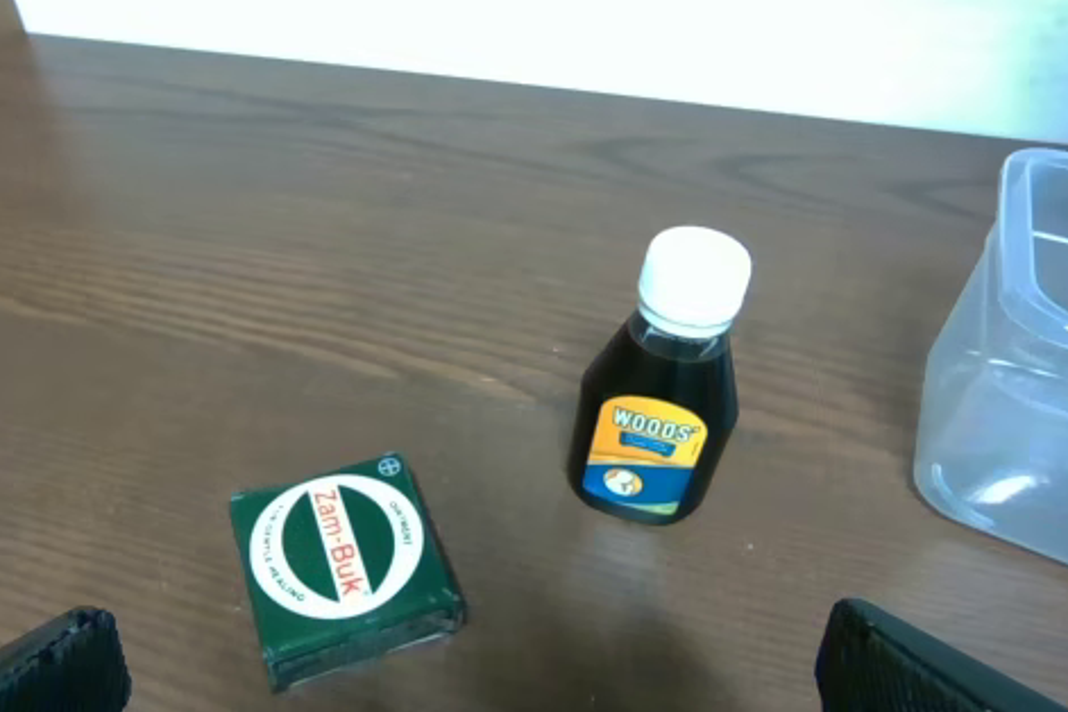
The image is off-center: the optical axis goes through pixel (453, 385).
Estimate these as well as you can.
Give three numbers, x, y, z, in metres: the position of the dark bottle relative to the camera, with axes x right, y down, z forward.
(0.066, 0.000, 0.236)
